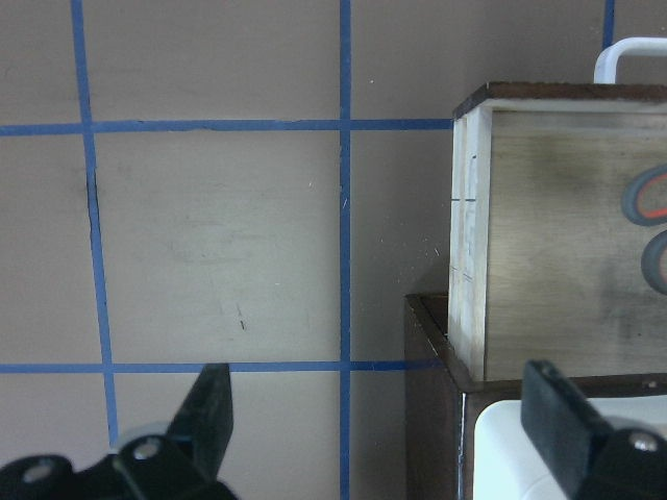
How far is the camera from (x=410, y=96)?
44.6 centimetres

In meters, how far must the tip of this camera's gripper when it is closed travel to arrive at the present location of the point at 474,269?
0.17

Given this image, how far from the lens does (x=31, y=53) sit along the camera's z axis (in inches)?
17.20

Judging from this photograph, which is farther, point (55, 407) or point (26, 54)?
point (55, 407)

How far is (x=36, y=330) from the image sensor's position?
1.564ft

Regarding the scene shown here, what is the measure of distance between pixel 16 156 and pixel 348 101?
1.026 feet

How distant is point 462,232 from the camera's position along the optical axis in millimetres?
323

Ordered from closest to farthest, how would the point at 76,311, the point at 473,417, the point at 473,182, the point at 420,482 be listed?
the point at 473,417
the point at 473,182
the point at 420,482
the point at 76,311

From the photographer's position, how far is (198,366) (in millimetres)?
483

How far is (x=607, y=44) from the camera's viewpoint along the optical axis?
441 millimetres

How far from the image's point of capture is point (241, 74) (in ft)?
1.45

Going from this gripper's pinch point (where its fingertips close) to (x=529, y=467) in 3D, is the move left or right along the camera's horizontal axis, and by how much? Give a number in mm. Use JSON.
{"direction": "right", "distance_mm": 75}

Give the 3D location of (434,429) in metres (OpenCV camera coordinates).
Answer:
(0.066, 0.129, 0.348)

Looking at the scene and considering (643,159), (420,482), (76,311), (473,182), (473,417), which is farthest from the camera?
(76,311)

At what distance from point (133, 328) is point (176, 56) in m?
0.26

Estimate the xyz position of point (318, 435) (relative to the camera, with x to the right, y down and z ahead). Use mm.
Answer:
(-24, 191, 496)

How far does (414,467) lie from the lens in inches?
17.47

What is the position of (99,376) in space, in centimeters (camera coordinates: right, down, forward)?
(-24.2, 12.7, 48.4)

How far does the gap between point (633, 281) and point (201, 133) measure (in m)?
0.38

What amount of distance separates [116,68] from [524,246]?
382 mm

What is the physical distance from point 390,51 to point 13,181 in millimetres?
370

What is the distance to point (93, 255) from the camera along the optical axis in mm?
466

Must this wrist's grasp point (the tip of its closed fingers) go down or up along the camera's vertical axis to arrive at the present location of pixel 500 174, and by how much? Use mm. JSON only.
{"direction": "up", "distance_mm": 89}

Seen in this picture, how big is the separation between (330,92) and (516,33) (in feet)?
0.57

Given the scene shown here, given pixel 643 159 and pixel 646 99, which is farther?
pixel 643 159

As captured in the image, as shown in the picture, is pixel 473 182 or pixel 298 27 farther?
pixel 298 27

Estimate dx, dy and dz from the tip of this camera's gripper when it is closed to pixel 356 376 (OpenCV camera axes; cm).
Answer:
(0.4, 8.9, 32.8)
